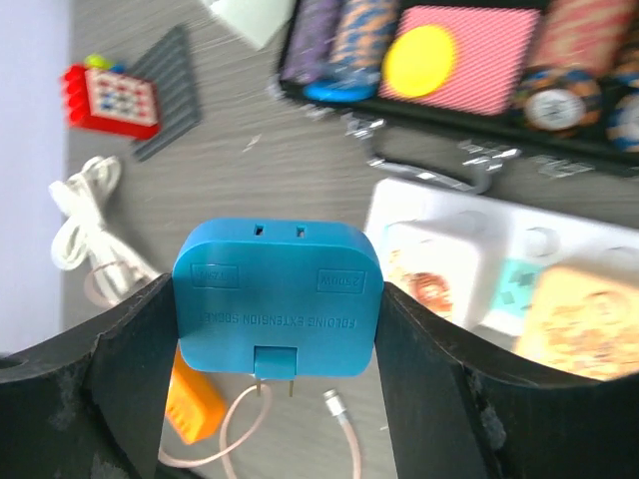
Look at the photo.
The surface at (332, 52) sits 13.1 in from the camera.
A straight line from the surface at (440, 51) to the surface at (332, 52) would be 3.1 in long.
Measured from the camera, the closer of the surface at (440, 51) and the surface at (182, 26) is the surface at (440, 51).
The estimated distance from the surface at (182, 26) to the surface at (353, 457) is 19.9 in.
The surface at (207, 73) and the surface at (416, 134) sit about 10.7 in from each other.
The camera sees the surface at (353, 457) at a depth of 14.6 in.
